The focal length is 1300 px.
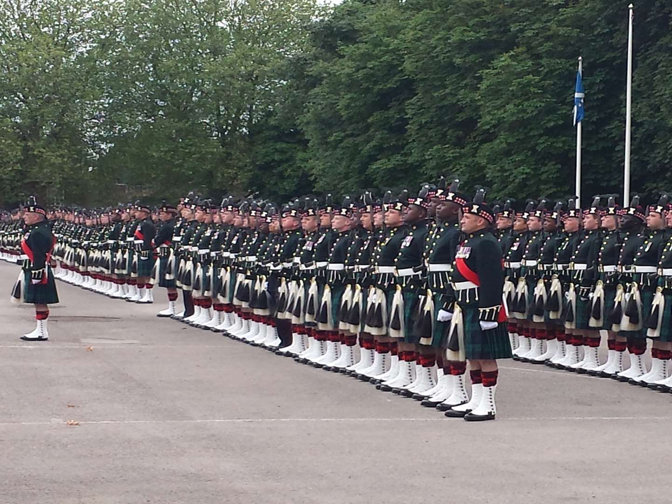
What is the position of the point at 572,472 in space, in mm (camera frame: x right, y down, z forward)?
(1557, 1456, 8498)

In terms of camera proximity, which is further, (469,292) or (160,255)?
(160,255)

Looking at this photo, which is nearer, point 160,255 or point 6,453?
point 6,453

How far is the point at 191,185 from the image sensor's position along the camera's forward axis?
6775 cm

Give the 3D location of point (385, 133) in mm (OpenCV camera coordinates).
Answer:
(1778, -4288, 46722)

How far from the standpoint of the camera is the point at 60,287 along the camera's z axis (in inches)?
1277

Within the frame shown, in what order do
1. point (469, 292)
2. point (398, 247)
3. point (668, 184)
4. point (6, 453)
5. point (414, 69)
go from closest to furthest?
point (6, 453) → point (469, 292) → point (398, 247) → point (668, 184) → point (414, 69)

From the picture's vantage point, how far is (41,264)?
17296 mm

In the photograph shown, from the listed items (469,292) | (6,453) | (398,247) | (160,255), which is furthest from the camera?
(160,255)

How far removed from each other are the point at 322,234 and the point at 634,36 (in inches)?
956

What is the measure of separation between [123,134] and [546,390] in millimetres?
58552

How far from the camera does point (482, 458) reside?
29.7 ft

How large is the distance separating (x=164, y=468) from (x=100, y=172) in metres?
65.5

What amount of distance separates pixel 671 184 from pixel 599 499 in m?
30.1

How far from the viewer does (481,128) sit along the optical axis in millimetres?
40625

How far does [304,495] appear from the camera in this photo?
25.4 feet

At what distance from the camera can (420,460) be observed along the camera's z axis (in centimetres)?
895

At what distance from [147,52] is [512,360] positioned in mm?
53503

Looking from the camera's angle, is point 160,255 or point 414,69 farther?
point 414,69

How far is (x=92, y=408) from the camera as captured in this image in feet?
37.4

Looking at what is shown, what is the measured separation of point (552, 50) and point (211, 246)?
21.4 meters

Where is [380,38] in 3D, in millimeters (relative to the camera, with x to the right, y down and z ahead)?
(1625, -7785, 47194)

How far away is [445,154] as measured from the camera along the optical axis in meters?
41.8
